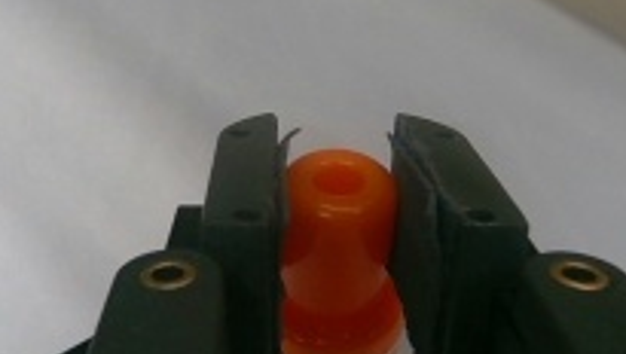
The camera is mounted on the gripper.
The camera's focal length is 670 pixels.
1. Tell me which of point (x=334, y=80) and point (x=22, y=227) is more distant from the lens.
Point (x=334, y=80)
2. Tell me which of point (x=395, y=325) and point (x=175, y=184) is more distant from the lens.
Point (x=175, y=184)
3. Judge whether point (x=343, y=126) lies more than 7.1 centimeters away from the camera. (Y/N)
Y
